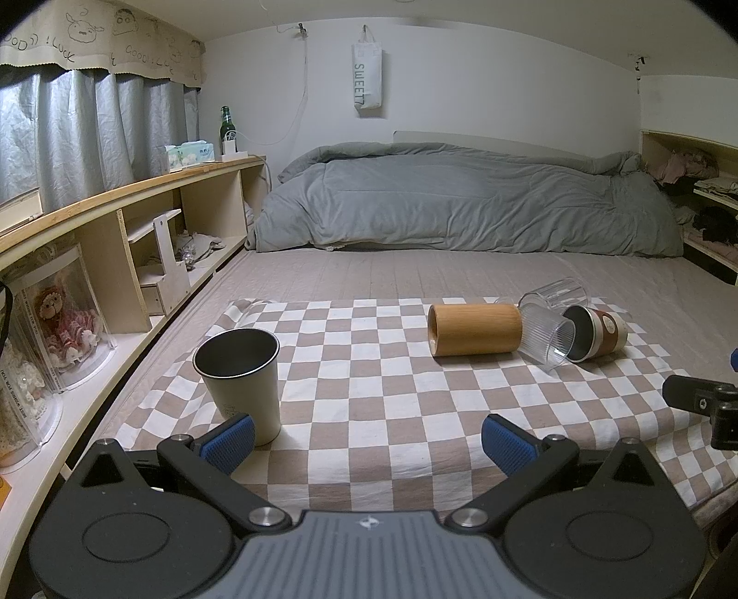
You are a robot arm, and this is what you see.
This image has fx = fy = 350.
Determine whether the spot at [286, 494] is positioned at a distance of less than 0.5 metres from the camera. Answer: Yes
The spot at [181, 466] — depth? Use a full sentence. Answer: The z-distance from the camera to the spot at [181, 466] is 0.079 metres.
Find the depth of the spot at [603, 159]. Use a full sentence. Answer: From the look of it, the spot at [603, 159] is 1.284 metres from the camera.
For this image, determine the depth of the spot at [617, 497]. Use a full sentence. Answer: The image puts the spot at [617, 497] at a depth of 0.053 metres.
